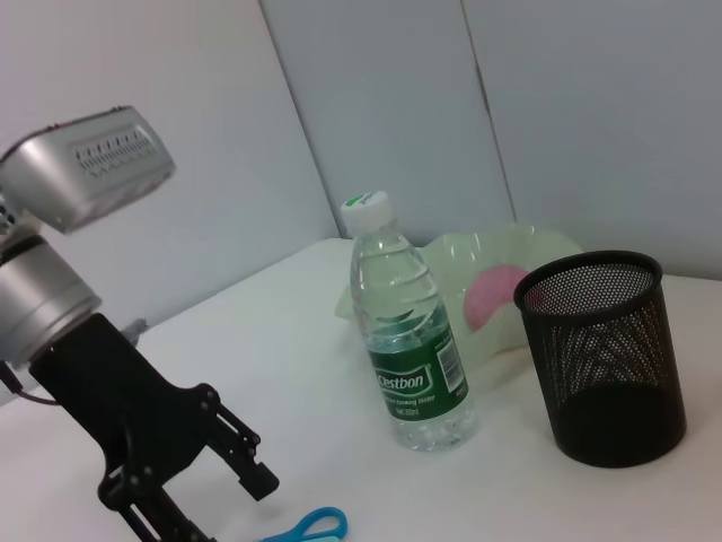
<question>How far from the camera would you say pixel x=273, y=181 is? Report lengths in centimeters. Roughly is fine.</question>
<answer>The depth is 99 centimeters.</answer>
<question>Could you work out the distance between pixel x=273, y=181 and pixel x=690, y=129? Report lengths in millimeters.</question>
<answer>That's roughly 602 millimeters.</answer>
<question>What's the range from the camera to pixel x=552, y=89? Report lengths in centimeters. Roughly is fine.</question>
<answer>Looks like 61 centimeters.</answer>
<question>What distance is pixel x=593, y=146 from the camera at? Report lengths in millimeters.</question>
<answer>Its depth is about 604 millimeters.</answer>
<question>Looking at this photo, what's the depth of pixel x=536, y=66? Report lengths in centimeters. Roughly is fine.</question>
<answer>I'd say 61 centimeters.</answer>
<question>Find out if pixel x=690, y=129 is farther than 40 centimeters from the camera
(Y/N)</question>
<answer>Y</answer>
